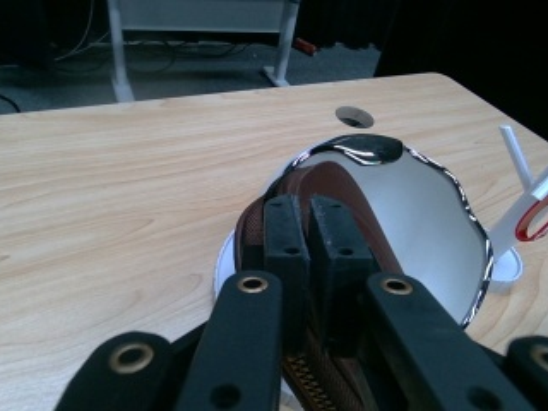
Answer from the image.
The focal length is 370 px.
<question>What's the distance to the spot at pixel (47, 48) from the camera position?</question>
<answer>Maybe 130.2 centimeters.</answer>
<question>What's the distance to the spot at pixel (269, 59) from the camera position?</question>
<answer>Maybe 215.4 centimeters.</answer>
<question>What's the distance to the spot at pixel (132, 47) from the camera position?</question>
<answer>Maybe 194.9 centimeters.</answer>
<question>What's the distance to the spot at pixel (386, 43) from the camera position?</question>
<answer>Maybe 148.7 centimeters.</answer>
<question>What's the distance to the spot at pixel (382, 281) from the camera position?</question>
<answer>Maybe 7.2 centimeters.</answer>
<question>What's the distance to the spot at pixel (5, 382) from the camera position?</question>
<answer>Maybe 19.6 centimeters.</answer>
